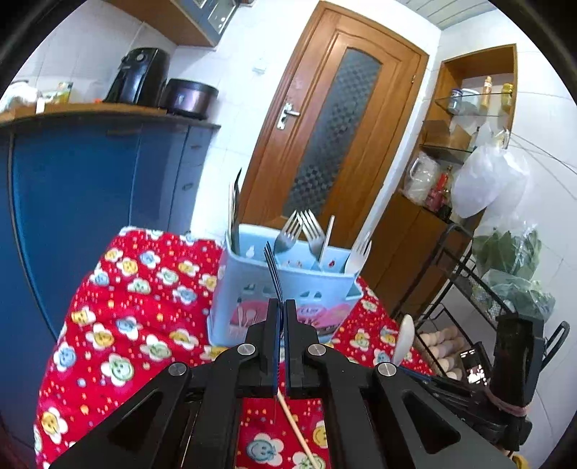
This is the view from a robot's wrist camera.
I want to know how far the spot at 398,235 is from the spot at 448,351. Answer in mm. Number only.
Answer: 795
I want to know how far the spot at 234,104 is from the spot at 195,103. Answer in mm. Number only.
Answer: 328
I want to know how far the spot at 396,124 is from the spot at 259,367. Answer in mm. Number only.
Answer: 1603
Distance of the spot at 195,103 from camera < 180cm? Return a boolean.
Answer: True
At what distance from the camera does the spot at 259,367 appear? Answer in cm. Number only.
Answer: 7
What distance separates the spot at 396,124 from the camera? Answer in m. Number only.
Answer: 1.19
